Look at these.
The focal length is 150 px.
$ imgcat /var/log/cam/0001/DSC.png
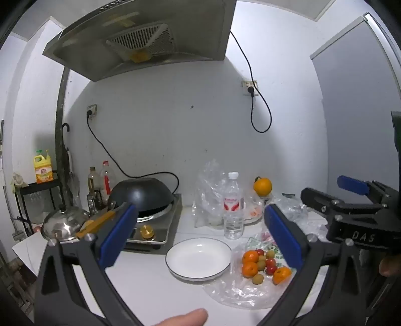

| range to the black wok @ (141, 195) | 542 mm |
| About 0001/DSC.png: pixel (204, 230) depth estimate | 540 mm |
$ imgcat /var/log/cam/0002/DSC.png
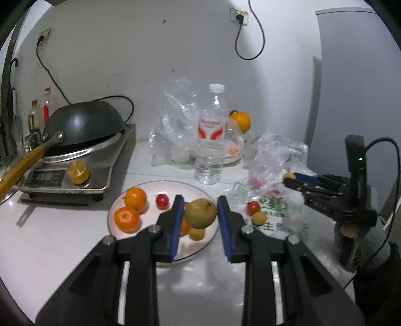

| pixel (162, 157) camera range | 429 mm |
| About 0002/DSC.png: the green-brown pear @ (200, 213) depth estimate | 109 mm |
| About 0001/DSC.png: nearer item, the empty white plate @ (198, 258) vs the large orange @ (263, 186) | the empty white plate |
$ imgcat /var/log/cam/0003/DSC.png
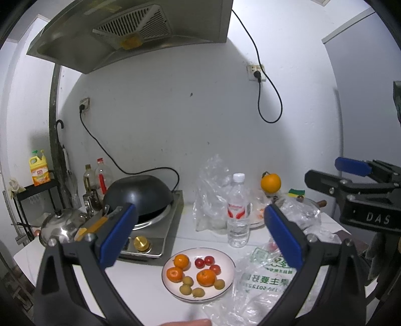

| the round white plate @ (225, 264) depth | 322 mm |
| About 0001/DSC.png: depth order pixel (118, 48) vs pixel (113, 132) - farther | pixel (113, 132) |
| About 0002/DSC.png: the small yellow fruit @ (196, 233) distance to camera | 196 mm |
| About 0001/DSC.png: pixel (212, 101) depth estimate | 774 mm |
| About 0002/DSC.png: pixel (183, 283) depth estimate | 145 mm |
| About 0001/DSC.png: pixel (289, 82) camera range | 745 mm |
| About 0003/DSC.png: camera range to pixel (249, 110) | 670 mm |
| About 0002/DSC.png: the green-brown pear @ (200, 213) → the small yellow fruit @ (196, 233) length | 107 mm |
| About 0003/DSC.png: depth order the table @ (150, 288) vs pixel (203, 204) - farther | pixel (203, 204) |
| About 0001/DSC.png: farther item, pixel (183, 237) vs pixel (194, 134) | pixel (194, 134) |
